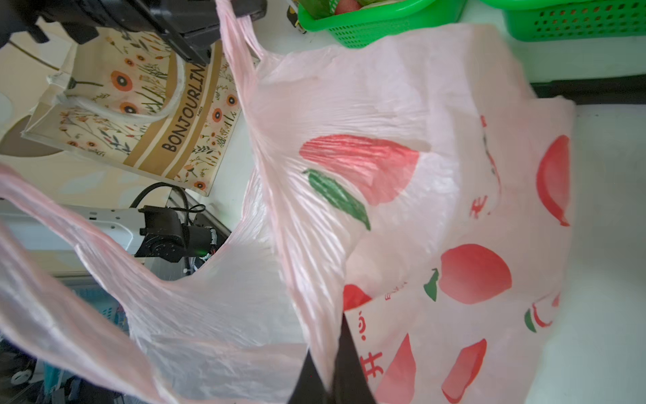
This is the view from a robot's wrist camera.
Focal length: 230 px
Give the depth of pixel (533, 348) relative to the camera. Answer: Maybe 204 millimeters.
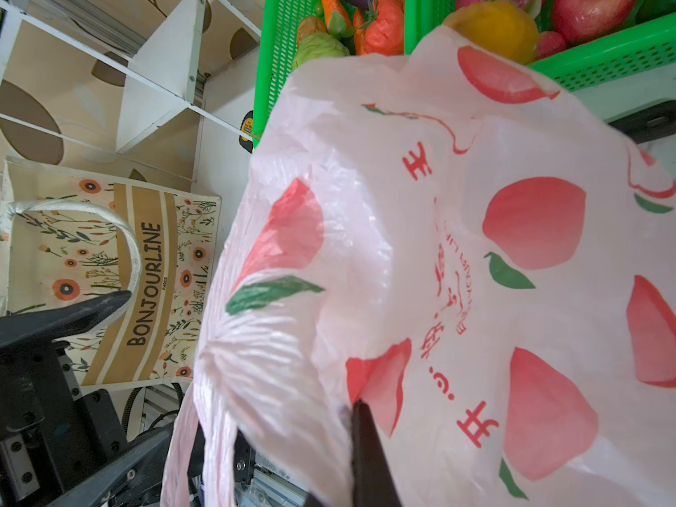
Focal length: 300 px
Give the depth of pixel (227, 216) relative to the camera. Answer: Maybe 637 millimeters.
